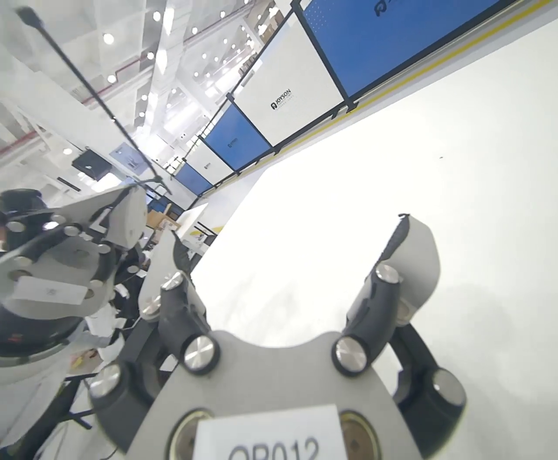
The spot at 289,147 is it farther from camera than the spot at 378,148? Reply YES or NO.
YES.
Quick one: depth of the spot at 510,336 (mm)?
119
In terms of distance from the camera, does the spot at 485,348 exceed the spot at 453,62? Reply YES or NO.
NO.
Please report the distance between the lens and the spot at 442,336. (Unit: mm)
139
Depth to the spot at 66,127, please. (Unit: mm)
3182
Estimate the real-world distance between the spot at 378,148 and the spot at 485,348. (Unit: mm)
296
